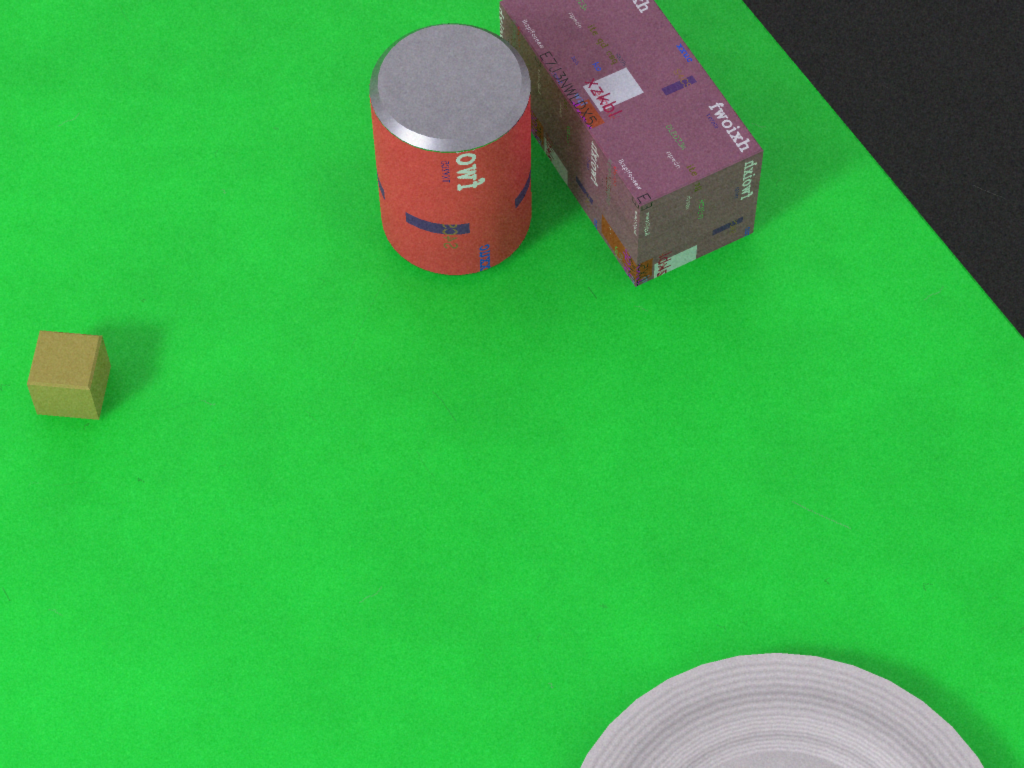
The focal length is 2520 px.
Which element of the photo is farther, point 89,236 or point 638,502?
point 89,236

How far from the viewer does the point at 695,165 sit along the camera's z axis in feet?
3.864

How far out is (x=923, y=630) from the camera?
113.1cm

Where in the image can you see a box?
(636, 129)

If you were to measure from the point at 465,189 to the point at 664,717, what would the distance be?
0.852ft

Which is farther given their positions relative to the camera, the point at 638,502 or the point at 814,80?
the point at 814,80

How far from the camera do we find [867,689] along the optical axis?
1.101 metres

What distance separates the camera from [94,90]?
4.237ft

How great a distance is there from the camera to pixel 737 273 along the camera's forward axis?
123.0cm

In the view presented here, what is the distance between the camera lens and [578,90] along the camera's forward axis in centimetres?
120.1

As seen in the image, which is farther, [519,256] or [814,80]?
[814,80]

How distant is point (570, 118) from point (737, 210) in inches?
3.62

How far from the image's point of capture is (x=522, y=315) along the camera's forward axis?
121.9 centimetres

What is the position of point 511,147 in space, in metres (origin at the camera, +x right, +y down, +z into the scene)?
(0.000, -0.108, 1.158)

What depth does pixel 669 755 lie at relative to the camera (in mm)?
1091

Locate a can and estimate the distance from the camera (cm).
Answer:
(453, 147), 113.8 cm

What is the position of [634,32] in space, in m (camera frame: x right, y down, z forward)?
(0.059, -0.170, 1.219)

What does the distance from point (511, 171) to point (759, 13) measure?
4.121 ft

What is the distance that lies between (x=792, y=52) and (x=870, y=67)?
7.4 cm
